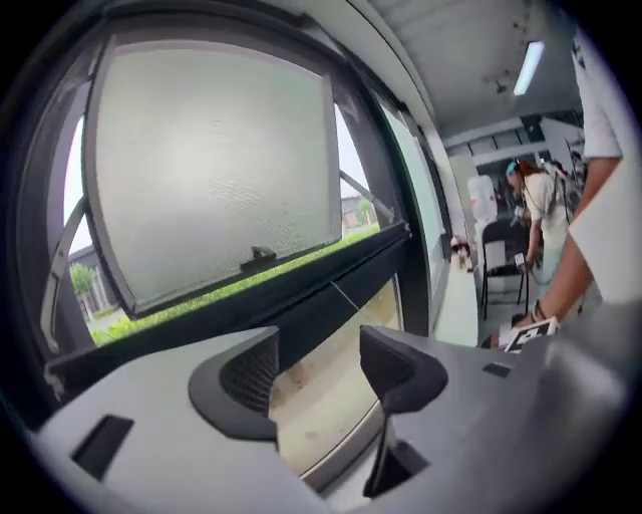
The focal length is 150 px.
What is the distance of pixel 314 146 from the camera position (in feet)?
1.770

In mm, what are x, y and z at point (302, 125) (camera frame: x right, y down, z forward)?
(-63, -496, 475)

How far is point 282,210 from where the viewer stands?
0.506m

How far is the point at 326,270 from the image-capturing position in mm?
214

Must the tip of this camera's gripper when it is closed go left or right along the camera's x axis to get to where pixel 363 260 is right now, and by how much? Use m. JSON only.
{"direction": "right", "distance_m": 0.076}

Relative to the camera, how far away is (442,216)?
63.74 inches

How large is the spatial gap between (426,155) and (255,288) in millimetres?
2420

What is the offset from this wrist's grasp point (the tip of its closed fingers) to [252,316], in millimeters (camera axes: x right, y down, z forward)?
(-77, 11, 34)

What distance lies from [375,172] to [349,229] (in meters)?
0.273

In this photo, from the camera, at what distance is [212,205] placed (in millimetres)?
349

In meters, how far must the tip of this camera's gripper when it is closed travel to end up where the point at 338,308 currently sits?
0.132

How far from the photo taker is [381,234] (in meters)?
0.338

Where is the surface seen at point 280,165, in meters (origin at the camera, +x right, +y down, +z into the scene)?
(-0.131, -0.306, 0.462)

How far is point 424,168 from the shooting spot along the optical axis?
151.5cm

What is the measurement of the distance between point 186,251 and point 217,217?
12.5 cm

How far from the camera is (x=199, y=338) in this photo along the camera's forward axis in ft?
0.354

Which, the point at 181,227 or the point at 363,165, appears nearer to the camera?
the point at 181,227

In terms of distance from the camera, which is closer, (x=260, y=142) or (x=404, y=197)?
(x=260, y=142)

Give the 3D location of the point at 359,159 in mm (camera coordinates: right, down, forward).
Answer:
(165, -392, 547)

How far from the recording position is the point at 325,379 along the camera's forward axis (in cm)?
57.5

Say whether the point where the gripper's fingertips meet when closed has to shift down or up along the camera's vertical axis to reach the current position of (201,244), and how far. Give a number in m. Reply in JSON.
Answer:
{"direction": "up", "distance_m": 0.083}

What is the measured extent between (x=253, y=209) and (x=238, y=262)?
0.169 m

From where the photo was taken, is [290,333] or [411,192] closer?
[290,333]

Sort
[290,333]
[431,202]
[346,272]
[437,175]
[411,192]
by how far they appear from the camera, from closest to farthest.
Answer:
[290,333]
[346,272]
[411,192]
[431,202]
[437,175]

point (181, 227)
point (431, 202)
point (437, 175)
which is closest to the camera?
point (181, 227)

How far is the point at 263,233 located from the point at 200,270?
0.722 ft

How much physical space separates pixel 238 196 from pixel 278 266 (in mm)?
253
